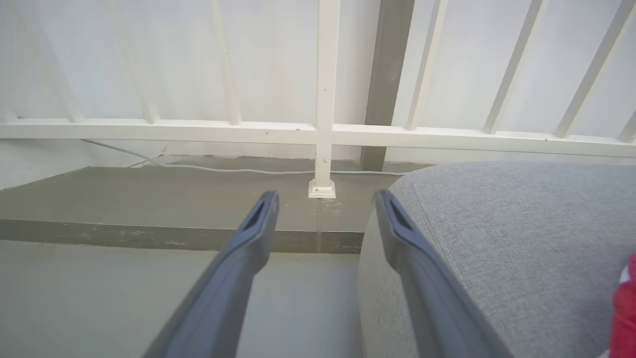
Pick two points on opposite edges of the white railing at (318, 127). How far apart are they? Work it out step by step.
Real span ≈ 36.4 cm
Edges: (318, 39), (318, 197)
Apparent span = 197 − 39 = 158 px
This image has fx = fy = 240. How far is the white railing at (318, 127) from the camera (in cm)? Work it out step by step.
Depth = focal length × real span ÷ apparent span = 240 × 36.4 ÷ 158 = 55.3 cm
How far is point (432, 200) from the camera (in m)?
0.243
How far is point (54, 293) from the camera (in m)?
0.472
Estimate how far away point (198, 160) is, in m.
0.814
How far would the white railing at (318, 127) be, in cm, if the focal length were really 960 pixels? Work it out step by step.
Depth = focal length × real span ÷ apparent span = 960 × 36.4 ÷ 158 = 221.2 cm
